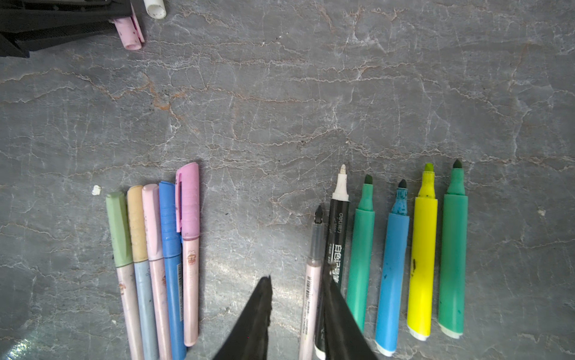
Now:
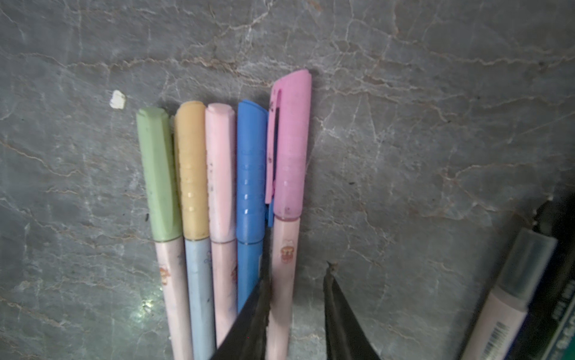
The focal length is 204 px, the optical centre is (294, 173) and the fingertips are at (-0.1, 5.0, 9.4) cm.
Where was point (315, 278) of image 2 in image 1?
[215, 275]
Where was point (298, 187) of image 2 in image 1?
[194, 220]
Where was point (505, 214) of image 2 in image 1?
[307, 216]
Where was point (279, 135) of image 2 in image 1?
[181, 195]
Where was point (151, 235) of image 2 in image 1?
[114, 265]
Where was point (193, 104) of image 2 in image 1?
[136, 187]
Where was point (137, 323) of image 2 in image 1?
[107, 334]
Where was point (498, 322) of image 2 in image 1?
[308, 276]
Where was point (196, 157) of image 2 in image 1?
[138, 214]
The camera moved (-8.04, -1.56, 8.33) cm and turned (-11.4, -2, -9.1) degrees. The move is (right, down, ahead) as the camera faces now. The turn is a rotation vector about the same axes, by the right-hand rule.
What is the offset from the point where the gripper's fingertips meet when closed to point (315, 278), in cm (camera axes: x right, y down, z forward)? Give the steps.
Match in image 1: (215, 275)
Lens distortion: small
With the camera's turn undone = (215, 275) rotated by (11.4, 2, 9.1) degrees = (217, 216)
Disparity in x = 217 - 315 = -98 px
Pixels from centre = 217 - 294 = -77 px
Depth = (focal length · move right - pixels from centre · move ahead) / disparity = (204 · (-8.04) - (-77) · 8.33) / (-98) = (-1640.16 - (-641.41)) / (-98) = -998.75 / (-98) = 10.2 cm
Right of the camera ≈ 1.0 cm
Down from the camera ≈ 4.9 cm
From the fingertips = (right, down, depth) - fingertips = (1.0, 4.9, 10.2) - (-0.1, 5.0, 9.4) = (1.1, -0.1, 0.8) cm
Between the fingers? maybe
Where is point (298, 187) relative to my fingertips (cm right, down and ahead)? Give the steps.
Match in image 1: (194, 220)
Lens distortion: small
With the camera's turn undone = (194, 220) rotated by (11.4, 2, 9.1) degrees = (202, 163)
Disparity in x = 202 - 298 = -96 px
Pixels from centre = 202 - 294 = -92 px
Depth = (focal length · move right - pixels from centre · move ahead) / disparity = (204 · (-8.04) - (-92) · 8.33) / (-96) = (-1640.16 - (-766.36)) / (-96) = -873.8 / (-96) = 9.1 cm
Right of the camera = (x - centre x) · depth / focal length = (298 - 294) · 9.1 / 204 = 0.2 cm
Down from the camera = (y - centre y) · depth / focal length = (187 - 173) · 9.1 / 204 = 0.6 cm
From the fingertips = (right, down, depth) - fingertips = (0.2, 0.6, 9.1) - (-0.1, 5.0, 9.4) = (0.3, -4.4, -0.3) cm
Between the fingers? no
